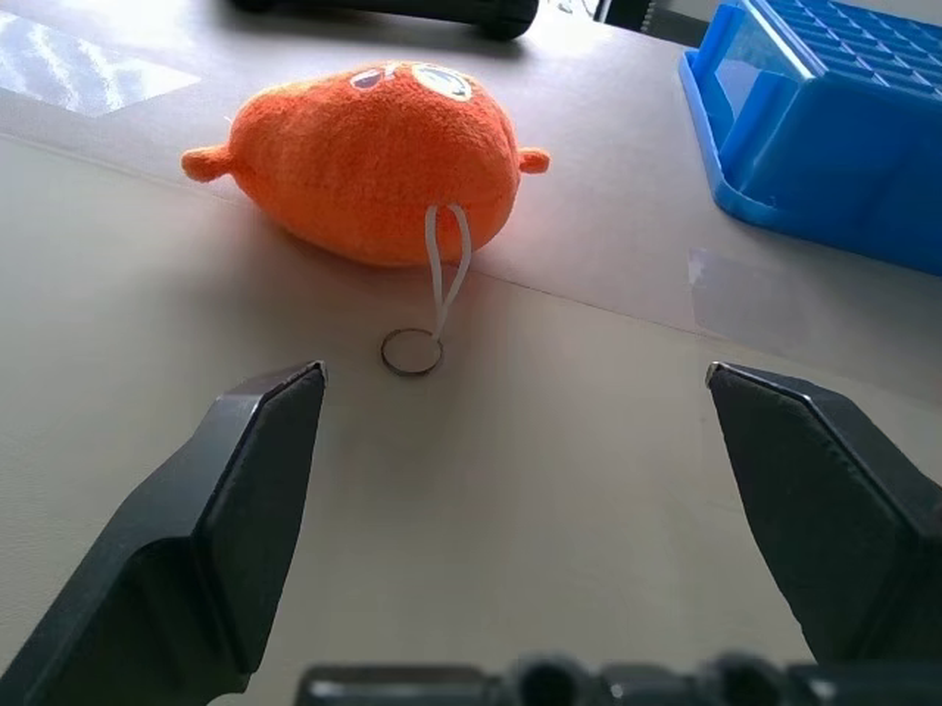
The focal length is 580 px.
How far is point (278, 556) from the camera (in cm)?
7.8
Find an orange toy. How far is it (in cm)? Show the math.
Location: (361, 159)
Edges: (322, 246), (477, 82)
Span in the image = sqrt((477 - 322)**2 + (246 - 82)**2) = 226 px
True span ~ 7.4 cm
Distance = focal length * true span / span in the image = 580 * 7.4 / 226 = 19.0 cm
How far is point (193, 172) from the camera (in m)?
0.198
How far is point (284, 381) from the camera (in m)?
0.089
